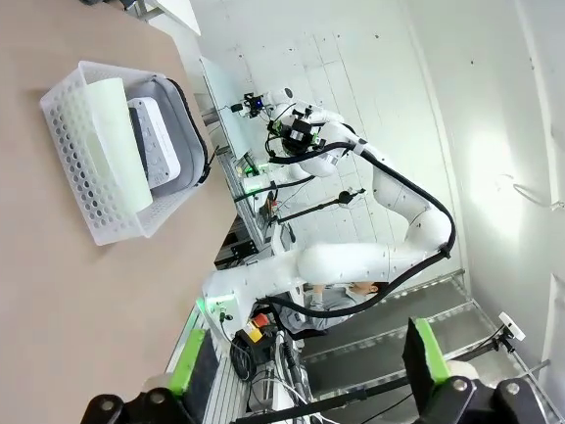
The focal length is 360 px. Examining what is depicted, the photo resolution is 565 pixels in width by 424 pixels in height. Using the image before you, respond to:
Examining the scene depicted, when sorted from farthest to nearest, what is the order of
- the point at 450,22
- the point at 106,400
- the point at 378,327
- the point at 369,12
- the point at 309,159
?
the point at 378,327
the point at 369,12
the point at 450,22
the point at 309,159
the point at 106,400

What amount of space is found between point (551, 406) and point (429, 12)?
12.376ft

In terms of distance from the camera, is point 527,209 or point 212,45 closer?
point 527,209

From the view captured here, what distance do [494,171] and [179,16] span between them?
2720mm

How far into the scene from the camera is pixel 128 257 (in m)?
0.450

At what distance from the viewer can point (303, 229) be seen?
3825mm

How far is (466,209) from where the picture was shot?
11.358ft

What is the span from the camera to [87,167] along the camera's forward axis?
1.162 feet

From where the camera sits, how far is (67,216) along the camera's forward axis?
345 mm

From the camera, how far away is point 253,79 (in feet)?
11.209

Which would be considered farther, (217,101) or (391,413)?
(391,413)

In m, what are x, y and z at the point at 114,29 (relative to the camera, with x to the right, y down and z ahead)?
(-0.328, -0.358, 0.577)

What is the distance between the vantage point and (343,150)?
1046 millimetres

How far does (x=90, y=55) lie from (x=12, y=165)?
28.8cm

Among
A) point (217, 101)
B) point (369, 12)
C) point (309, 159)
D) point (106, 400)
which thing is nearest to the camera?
point (106, 400)

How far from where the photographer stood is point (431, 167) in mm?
3563

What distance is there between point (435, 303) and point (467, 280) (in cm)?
52.7

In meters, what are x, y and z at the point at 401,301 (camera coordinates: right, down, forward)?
(1.407, 1.042, 3.928)

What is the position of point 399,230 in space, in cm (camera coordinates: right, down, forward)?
(126.6, 19.7, 371.6)

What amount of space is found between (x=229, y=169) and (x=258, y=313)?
981 millimetres

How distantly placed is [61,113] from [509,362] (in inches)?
143.16

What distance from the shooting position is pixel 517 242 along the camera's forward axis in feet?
8.551

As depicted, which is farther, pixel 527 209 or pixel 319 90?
pixel 319 90
